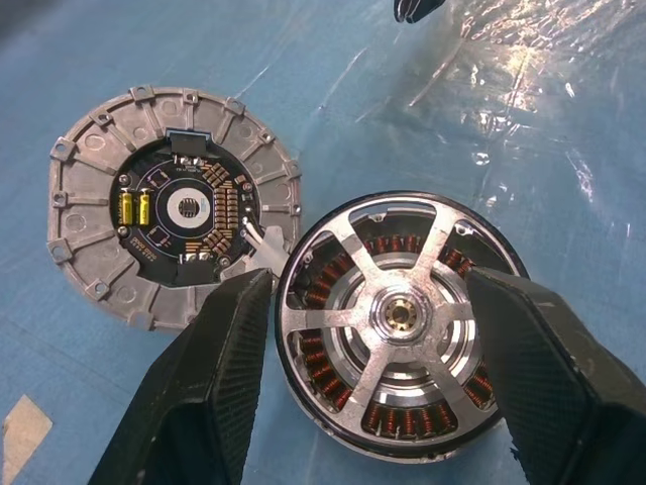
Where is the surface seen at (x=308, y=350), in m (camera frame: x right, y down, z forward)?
(-0.005, 0.034, 0.128)

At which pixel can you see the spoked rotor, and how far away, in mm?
(400,313), 125 mm

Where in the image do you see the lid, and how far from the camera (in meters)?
[92, 226], 0.122 meters

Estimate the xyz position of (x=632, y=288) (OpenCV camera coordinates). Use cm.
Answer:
(13.6, 2.0, 17.2)

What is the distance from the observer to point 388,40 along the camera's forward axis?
0.905 ft

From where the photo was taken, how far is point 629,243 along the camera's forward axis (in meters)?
0.182

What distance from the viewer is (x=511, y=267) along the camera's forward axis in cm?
12.2

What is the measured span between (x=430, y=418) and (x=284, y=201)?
0.300 feet

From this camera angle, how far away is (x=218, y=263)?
14.0 centimetres

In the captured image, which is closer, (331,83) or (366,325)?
(366,325)

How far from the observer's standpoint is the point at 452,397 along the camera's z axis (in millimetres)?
117

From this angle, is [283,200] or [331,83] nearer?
[283,200]

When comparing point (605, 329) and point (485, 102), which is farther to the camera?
point (485, 102)

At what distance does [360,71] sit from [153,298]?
207 mm

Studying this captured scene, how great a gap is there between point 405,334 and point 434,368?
13 mm

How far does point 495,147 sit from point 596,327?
0.348 feet

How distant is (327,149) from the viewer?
0.232m

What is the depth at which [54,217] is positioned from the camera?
0.117 m

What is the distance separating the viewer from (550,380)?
68 millimetres
